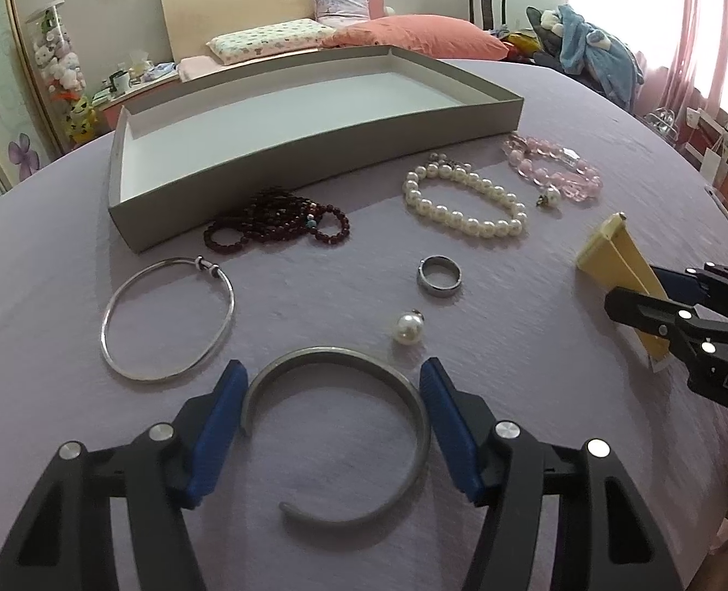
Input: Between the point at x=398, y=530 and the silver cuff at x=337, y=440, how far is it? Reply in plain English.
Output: About 40 mm.
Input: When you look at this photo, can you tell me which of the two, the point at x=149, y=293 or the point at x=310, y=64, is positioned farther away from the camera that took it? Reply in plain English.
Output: the point at x=310, y=64
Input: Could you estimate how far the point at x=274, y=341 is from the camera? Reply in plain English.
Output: That's 134 mm.
